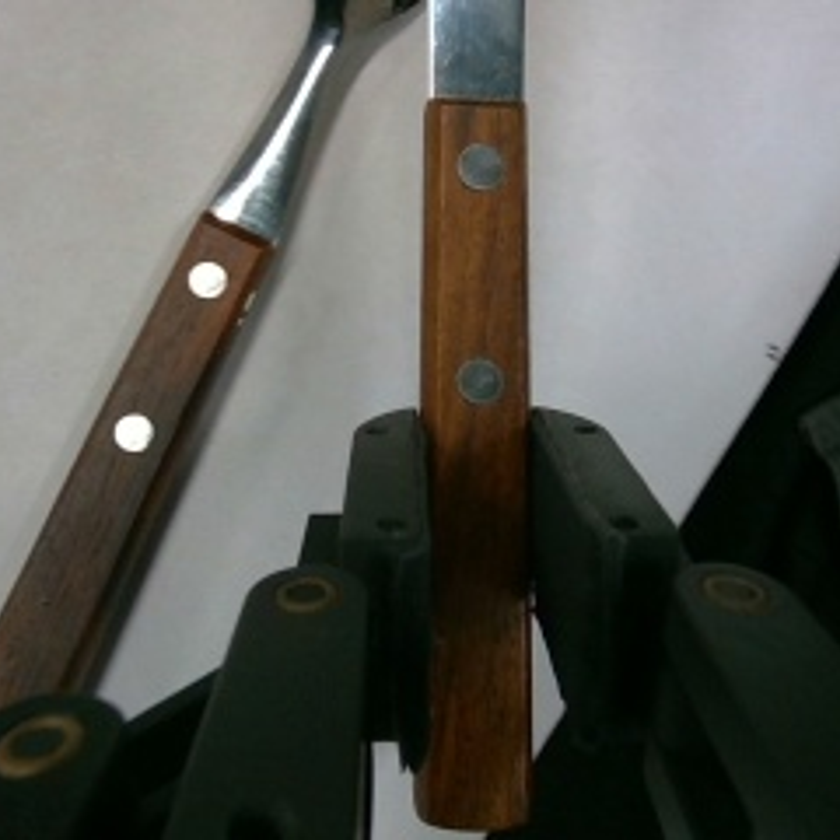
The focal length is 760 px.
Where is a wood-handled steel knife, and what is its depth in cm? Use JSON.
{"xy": [477, 456], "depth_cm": 9.1}
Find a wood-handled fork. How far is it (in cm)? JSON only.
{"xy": [145, 474], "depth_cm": 12.1}
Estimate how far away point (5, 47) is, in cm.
12.9
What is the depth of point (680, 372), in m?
0.141
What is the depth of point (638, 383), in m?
0.140
